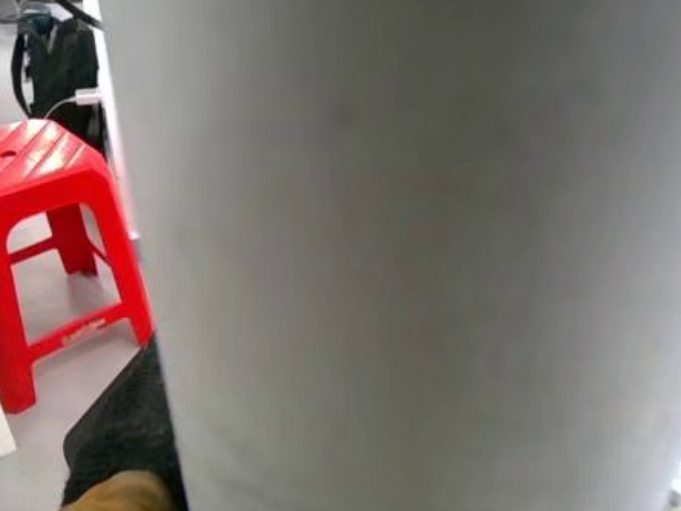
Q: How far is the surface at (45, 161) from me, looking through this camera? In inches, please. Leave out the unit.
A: 38.5
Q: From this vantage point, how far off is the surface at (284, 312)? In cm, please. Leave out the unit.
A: 5.4
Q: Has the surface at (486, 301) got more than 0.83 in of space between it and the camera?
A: yes
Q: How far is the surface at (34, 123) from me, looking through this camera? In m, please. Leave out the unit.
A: 1.078
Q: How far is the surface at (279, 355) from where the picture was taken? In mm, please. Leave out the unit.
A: 56
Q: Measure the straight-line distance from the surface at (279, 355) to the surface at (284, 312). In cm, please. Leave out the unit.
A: 0.5
